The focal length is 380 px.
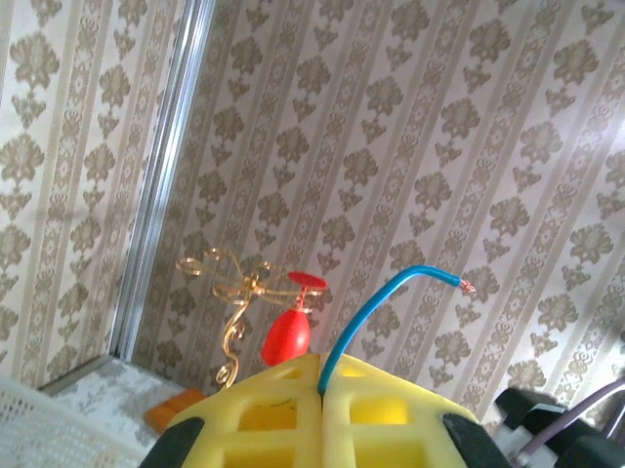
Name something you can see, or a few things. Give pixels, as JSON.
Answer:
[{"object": "blue cable", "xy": [366, 308]}]

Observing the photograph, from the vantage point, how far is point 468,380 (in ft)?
2.393

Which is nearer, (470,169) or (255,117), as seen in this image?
(470,169)

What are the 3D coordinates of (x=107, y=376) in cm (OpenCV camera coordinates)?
(-42.8, 29.3, 77.6)

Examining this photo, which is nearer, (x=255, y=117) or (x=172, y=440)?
(x=172, y=440)

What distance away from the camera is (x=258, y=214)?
30.80 inches

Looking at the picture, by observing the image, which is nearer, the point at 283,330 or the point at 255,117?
the point at 283,330

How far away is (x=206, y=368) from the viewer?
0.863 m

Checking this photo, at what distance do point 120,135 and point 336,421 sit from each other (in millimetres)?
748

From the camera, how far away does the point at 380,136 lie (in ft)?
2.319

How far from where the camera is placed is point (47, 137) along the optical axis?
55.4 cm

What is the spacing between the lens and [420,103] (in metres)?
0.683

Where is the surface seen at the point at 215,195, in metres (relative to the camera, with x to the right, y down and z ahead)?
(-0.211, -0.082, 0.798)

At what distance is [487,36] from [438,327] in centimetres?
52.7

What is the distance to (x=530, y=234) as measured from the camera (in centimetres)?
67.1

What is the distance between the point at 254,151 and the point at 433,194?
35.8cm

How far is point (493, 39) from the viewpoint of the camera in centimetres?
64.1

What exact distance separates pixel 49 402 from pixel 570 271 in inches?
33.99
